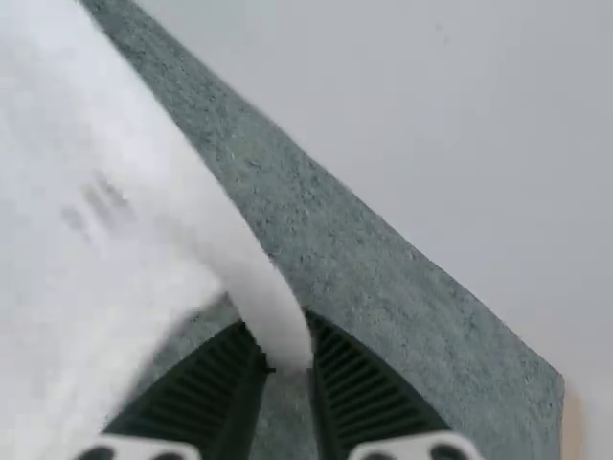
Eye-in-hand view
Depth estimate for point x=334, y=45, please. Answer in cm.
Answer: 26.6 cm
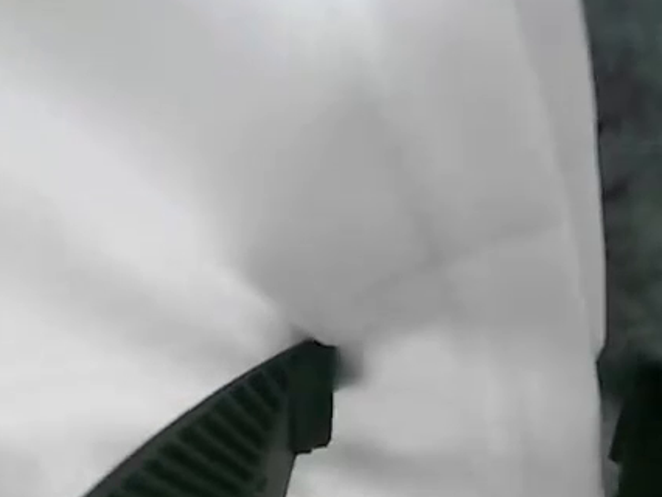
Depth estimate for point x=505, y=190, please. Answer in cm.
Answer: 9.1 cm
